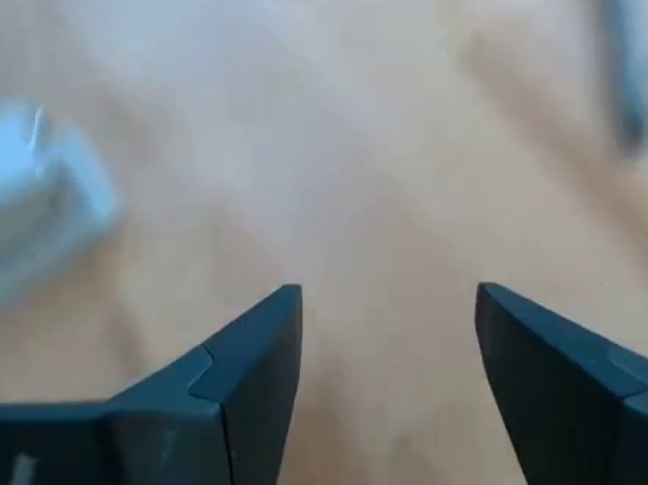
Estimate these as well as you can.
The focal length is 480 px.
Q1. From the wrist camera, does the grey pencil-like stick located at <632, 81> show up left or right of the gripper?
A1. Right.

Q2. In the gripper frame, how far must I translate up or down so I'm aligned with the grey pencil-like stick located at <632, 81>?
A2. 44 mm up.

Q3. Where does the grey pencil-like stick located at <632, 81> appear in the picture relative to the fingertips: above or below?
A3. Above.

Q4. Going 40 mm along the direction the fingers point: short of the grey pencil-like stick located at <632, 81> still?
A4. Yes.

